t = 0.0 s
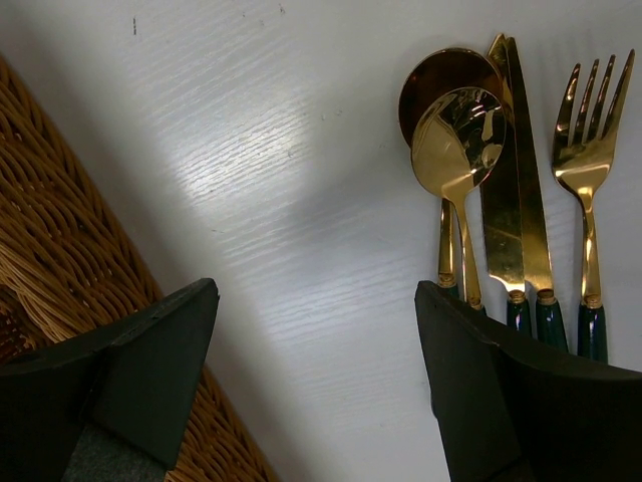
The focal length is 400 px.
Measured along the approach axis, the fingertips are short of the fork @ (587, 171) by 0.04 m.
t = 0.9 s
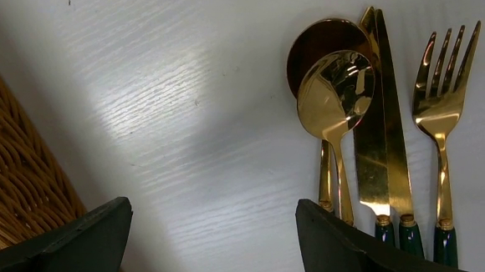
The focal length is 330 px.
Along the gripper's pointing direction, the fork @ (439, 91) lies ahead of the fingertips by 0.05 m.
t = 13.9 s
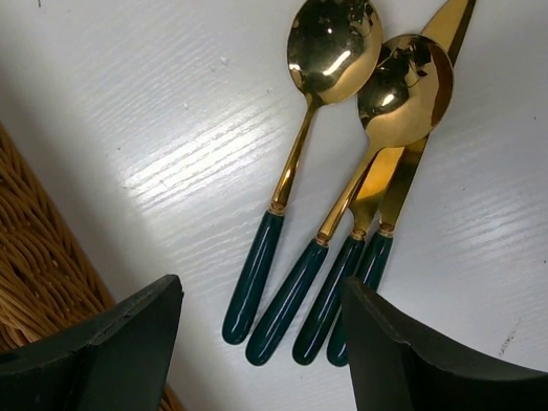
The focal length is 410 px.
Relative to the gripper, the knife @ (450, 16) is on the right.
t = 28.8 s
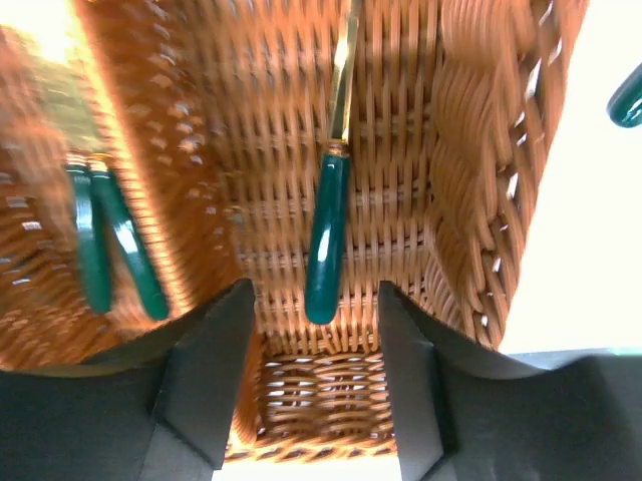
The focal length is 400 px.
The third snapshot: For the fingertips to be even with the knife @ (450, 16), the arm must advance 0.09 m.
